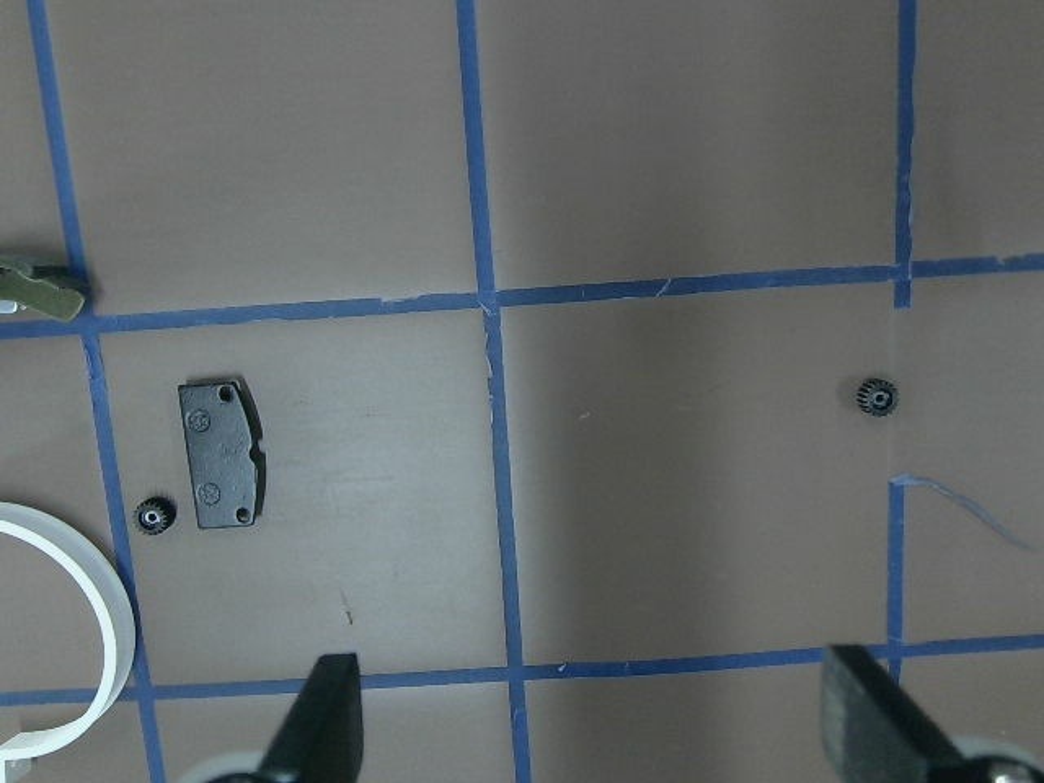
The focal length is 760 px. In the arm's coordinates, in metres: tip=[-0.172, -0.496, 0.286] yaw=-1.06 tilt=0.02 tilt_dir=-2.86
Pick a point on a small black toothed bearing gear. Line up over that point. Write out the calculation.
Small black toothed bearing gear: pixel (878, 395)
Going straight down, the gripper lands at: (552, 424)
Error right in the image ≈ 0.192 m
Error up in the image ≈ 0.014 m
Image right, in the arm's axes = (cos(yaw), sin(yaw)) = (cos(-1.06), sin(-1.06)) = (0.489, -0.872)
Image up, in the arm's axes = (-sin(yaw), cos(yaw)) = (0.872, 0.489)
Move = error right × image right + error up × image up = 0.192 × (0.489, -0.872) + 0.014 × (0.872, 0.489) = (0.106, -0.161) m
Goal = tip + move = (-0.172, -0.496) + (0.106, -0.161) = (-0.066, -0.657) m
Length of the move = √(0.106² + (-0.161)²) = 0.193 m
Lined up to begin with (within 0.02 m)? 0.193 ≥ 0.02, so no
